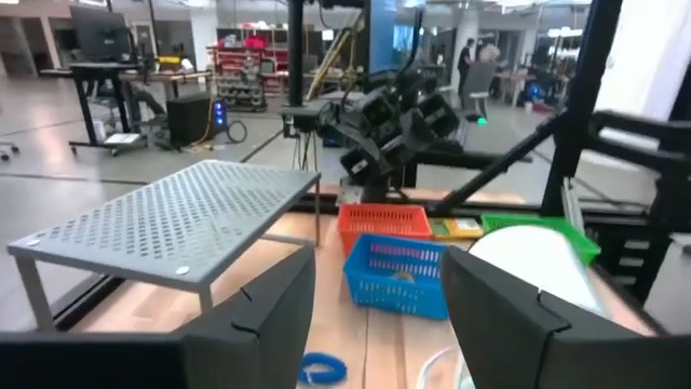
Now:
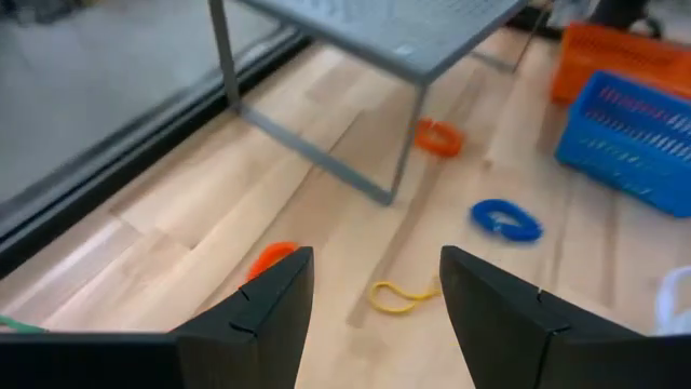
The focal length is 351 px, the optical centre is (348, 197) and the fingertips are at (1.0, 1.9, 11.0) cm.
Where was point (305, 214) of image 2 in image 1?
out of view
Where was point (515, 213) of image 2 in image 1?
[325, 360]
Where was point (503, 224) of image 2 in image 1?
[316, 373]
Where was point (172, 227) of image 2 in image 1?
out of view
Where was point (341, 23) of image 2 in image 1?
[134, 260]
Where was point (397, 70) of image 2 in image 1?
[179, 285]
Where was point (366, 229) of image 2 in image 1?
out of view
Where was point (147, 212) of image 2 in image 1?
out of view
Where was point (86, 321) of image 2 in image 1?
out of view
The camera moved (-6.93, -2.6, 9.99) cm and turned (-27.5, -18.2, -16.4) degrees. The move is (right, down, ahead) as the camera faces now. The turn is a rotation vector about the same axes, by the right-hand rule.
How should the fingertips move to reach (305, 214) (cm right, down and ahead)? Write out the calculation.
Match in image 1: out of view, so can't triangulate
Estimated depth ≈ 30.4 cm
Right of the camera = (x − centre x) × depth / focal length = (305 − 348) × 30.4 / 351 = -3.7 cm
Down from the camera = (y − centre y) × depth / focal length = (214 − 197) × 30.4 / 351 = 1.5 cm
Offset = (right, down, depth) − fingertips = (-3.7, 1.5, 30.4) − (1.0, 1.9, 11.0) = (-4.7, -0.4, 19.4) cm
Would the fingertips close on that exact spot? no
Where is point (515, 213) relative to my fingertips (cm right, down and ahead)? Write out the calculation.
Match in image 1: (325, 360)
Lens distortion: small
With the camera's turn undone = (325, 360) rotated by (27.5, 18.2, 16.4) degrees = (417, 187)
Parallax in x = 417 − 515 = -98 px
Pixels from centre = 417 − 348 = 69 px
Depth = (focal length × move right − pixels from centre × move ahead) / parallax = (351 × (-6.93) − 69 × 9.99) / (-98) = (-2432.43 − 689.31) / (-98) = -3121.74 / (-98) = 31.9 cm
Right of the camera = (x − centre x) × depth / focal length = (515 − 348) × 31.9 / 351 = 15.2 cm
Down from the camera = (y − centre y) × depth / focal length = (213 − 197) × 31.9 / 351 = 1.5 cm
Offset = (right, down, depth) − fingertips = (15.2, 1.5, 31.9) − (1.0, 1.9, 11.0) = (14.2, -0.4, 20.9) cm
Would the fingertips close on that exact spot? no
